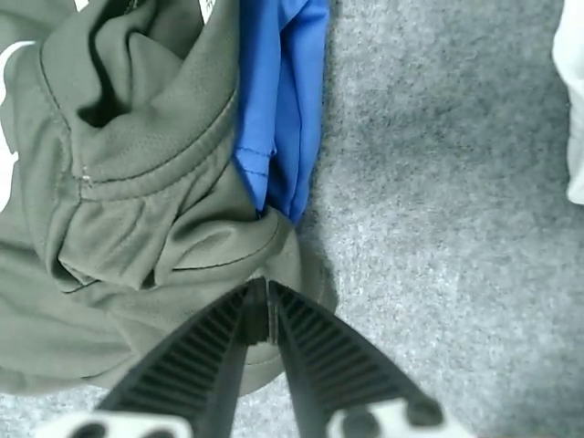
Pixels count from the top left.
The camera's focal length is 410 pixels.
I'm trying to tell which is farther from the camera, the blue shirt at pixel (283, 90) or the dark shirt at pixel (119, 182).
=> blue shirt
Camera distance of the spot at pixel (239, 422)? (in centimetres) No need to be exact.
=> 22
Tell me how far it is between the spot at pixel (364, 128) and the blue shirt at pixel (283, 90). (in centimetres) No need to be exact.
=> 5
Please tell me the depth of the spot at pixel (364, 128) as seen from the camera. (in centimetres) No need to be exact.
=> 18
